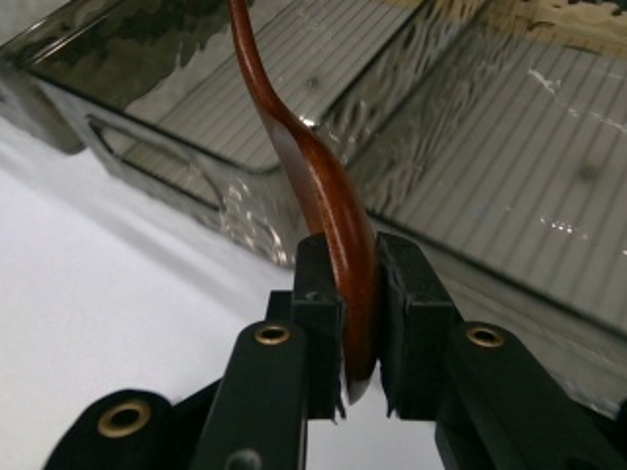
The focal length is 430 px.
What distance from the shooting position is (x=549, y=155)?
0.238 meters

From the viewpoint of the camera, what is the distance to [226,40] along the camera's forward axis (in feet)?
1.069

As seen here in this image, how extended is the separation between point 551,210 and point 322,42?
19.9 centimetres

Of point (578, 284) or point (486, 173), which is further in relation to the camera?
point (486, 173)

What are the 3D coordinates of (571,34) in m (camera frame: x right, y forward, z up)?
(0.175, 0.288, 0.137)

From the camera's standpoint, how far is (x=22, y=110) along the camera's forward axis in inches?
10.09

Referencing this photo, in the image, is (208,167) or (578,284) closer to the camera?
(208,167)

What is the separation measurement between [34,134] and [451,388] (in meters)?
0.320

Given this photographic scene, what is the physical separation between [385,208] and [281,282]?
0.066m

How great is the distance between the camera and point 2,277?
0.234 m

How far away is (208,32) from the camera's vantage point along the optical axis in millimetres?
315

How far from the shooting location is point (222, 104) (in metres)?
0.289

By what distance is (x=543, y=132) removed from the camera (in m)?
0.248

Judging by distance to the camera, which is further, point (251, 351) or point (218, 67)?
point (218, 67)

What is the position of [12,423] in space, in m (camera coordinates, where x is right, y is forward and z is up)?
(-0.136, 0.190, -0.085)

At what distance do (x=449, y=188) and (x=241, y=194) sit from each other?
0.390 feet

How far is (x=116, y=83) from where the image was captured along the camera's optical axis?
270 millimetres
